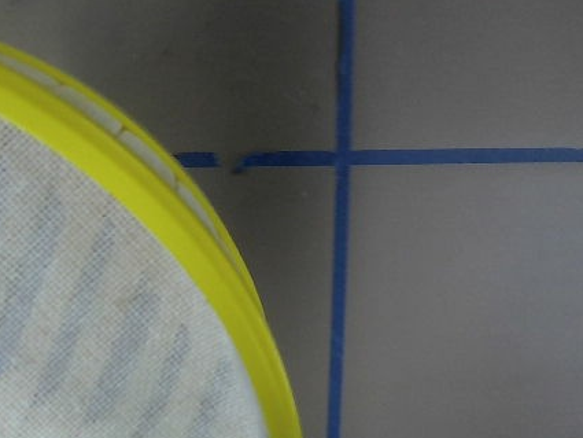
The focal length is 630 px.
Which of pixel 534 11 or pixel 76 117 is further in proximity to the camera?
pixel 534 11

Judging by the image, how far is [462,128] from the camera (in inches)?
17.29

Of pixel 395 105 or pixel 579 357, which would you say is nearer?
pixel 395 105

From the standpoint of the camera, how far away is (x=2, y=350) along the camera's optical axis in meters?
0.163

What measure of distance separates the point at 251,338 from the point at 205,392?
0.040m

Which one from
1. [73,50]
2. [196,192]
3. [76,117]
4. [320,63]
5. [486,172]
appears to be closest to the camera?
[76,117]

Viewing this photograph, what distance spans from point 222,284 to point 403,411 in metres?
0.380

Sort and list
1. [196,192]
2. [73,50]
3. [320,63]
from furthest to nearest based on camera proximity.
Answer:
[320,63] > [73,50] > [196,192]

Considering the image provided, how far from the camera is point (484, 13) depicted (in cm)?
42.6

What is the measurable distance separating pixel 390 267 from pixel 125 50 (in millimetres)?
228

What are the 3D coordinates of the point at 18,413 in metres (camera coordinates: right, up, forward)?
(-0.075, -0.053, 0.167)

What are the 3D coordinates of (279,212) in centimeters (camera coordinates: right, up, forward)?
(-0.8, 0.5, 42.8)

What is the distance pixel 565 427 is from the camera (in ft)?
1.650

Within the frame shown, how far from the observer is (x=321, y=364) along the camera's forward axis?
17.99 inches

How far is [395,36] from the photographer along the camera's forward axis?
1.373 feet

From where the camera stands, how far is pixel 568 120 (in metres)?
0.451

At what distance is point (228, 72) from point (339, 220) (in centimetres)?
12.3

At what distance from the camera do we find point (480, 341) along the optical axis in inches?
18.69

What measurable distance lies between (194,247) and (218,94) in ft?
0.952

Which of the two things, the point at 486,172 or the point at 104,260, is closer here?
the point at 104,260

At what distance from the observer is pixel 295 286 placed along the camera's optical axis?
441 mm

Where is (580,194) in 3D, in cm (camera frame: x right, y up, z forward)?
(20.4, 1.7, 46.4)

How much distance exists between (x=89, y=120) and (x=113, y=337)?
66 millimetres
